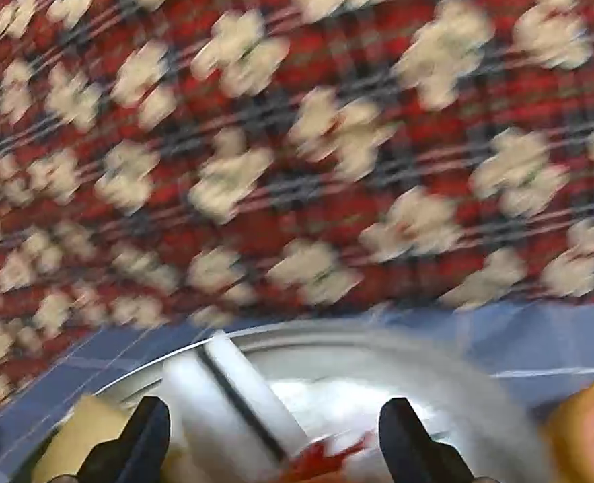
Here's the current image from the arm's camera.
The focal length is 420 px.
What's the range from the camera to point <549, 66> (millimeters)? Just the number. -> 254
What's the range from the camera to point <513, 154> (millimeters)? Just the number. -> 290
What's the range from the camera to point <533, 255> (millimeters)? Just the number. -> 320
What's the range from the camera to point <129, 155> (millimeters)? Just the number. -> 371
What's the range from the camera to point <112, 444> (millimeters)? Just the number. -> 85
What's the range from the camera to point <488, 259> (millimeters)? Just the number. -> 332
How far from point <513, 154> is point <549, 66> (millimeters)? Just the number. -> 80
